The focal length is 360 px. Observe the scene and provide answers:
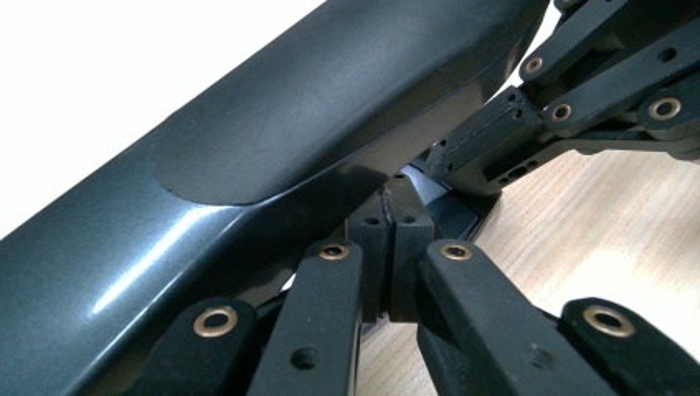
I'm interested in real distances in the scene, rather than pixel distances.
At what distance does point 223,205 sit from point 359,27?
0.133ft

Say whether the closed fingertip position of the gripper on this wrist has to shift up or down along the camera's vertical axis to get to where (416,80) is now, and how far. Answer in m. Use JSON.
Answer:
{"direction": "up", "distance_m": 0.023}

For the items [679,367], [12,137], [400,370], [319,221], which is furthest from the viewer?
[12,137]

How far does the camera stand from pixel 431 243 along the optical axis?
7.9 cm

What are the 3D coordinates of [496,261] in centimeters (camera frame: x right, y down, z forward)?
(5.7, 2.5, 14.1)

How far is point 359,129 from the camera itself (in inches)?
2.56

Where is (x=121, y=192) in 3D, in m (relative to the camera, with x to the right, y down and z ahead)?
(-0.040, -0.001, 0.063)

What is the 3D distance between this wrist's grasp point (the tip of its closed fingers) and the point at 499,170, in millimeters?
41

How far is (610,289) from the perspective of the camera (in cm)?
13.3

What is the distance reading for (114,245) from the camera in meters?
0.06

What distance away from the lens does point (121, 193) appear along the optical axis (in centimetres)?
6.3

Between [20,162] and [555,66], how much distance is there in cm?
24.4

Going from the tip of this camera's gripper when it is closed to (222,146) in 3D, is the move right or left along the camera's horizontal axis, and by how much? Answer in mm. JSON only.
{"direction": "left", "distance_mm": 33}

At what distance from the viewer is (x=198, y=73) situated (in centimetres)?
22.0

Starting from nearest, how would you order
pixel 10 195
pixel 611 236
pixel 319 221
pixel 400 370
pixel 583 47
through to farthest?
pixel 319 221, pixel 583 47, pixel 400 370, pixel 611 236, pixel 10 195

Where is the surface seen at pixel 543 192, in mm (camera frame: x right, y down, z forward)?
(86, -3, 158)

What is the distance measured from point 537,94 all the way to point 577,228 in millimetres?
67

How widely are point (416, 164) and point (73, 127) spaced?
18.9 centimetres

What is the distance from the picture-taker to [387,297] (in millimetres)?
90

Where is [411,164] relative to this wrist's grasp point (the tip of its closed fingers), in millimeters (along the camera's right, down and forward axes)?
(16, -16, 39)

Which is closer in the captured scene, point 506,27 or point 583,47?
point 506,27

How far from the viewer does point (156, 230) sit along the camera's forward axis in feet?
0.20

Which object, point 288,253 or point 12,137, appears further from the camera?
point 12,137

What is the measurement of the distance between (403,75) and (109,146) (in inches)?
7.23

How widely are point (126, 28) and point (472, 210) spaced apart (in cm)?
26.9

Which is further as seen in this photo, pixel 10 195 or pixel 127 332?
pixel 10 195

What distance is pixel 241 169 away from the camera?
0.06 metres
